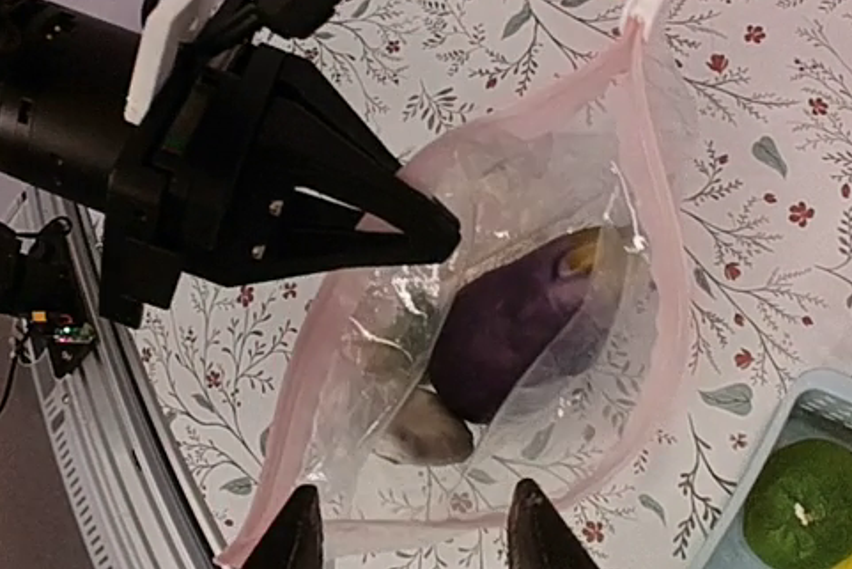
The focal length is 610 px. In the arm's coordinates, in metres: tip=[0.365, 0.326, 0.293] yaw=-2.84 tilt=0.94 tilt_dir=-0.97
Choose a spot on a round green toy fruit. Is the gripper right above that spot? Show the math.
Round green toy fruit: at (812, 502)
Spot straight below the gripper: (587, 471)
Gap right in the image: about 0.121 m
Gap up in the image: about -0.032 m
Image right, in the arm's axes = (cos(yaw), sin(yaw)) = (cos(-2.84), sin(-2.84)) = (-0.955, -0.297)
Image up, in the arm's axes = (-sin(yaw), cos(yaw)) = (0.297, -0.955)
Move = gap right * image right + gap up * image up = 0.121 * (-0.955, -0.297) + (-0.032) * (0.297, -0.955) = (-0.125, -0.005) m
Target = tip + move = (0.365, 0.326) + (-0.125, -0.005) = (0.240, 0.321) m
Distance to move = sqrt((-0.125)^2 + (-0.005)^2) = 0.125 m
Lined up (within 0.02 m)? 0.125 >= 0.02, so no
